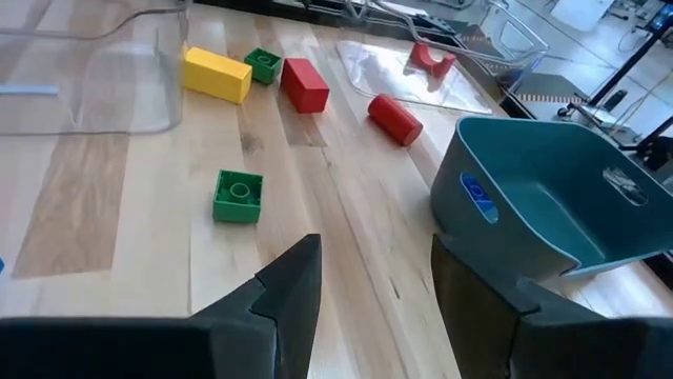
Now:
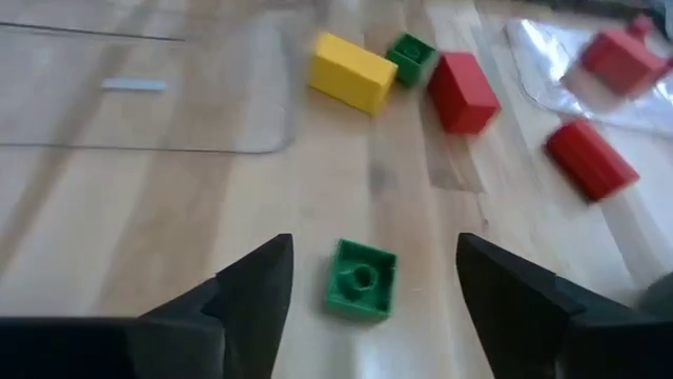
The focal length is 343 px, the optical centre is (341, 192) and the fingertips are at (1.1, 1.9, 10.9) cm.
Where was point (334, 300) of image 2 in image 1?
[220, 203]
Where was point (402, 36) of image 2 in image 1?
[254, 49]
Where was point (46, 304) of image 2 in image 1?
out of view
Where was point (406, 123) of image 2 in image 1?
[267, 109]
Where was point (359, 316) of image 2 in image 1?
[240, 215]
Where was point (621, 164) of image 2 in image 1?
[412, 119]
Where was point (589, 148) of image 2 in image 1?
[390, 110]
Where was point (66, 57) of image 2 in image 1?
out of view
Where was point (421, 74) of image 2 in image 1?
[273, 74]
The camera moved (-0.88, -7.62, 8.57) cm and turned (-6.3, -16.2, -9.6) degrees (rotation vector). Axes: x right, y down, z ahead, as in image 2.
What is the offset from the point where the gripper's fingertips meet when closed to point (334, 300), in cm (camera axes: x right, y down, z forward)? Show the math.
In image 1: (220, 203)
Lens distortion: small
Corrected for the turn = (220, 203) rotated by (6.3, 16.2, 9.6) degrees = (324, 154)
Shift in y = 154 - 300 = -146 px
Pixels from centre = 154 - 192 = -38 px
Depth = (focal length × move down - pixels from centre × move ahead) / shift = (343 × (-7.62) - (-38) × 8.57) / (-146) = (-2613.66 - (-325.66)) / (-146) = -2288 / (-146) = 15.7 cm
Right of the camera = (x - centre x) × depth / focal length = (334 - 341) × 15.7 / 343 = -0.3 cm
Down from the camera = (y - centre y) × depth / focal length = (300 - 192) × 15.7 / 343 = 4.9 cm
From the fingertips = (right, down, depth) - fingertips = (-0.3, 4.9, 15.7) - (1.1, 1.9, 10.9) = (-1.4, 3.0, 4.8) cm
Between the fingers? no
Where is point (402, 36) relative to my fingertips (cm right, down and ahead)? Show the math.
In image 1: (254, 49)
Lens distortion: small
Corrected for the turn = (254, 49) rotated by (6.3, 16.2, 9.6) degrees = (379, 1)
Shift in y = 1 - 36 = -35 px
Pixels from centre = 1 - 192 = -191 px
Depth = (focal length × move down - pixels from centre × move ahead) / shift = (343 × (-7.62) - (-191) × 8.57) / (-35) = (-2613.66 - (-1636.87)) / (-35) = -976.79 / (-35) = 27.9 cm
Right of the camera = (x - centre x) × depth / focal length = (402 - 341) × 27.9 / 343 = 5.0 cm
Down from the camera = (y - centre y) × depth / focal length = (36 - 192) × 27.9 / 343 = -12.7 cm
From the fingertips = (right, down, depth) - fingertips = (5.0, -12.7, 27.9) - (1.1, 1.9, 10.9) = (3.9, -14.6, 17.0) cm
Between the fingers? no
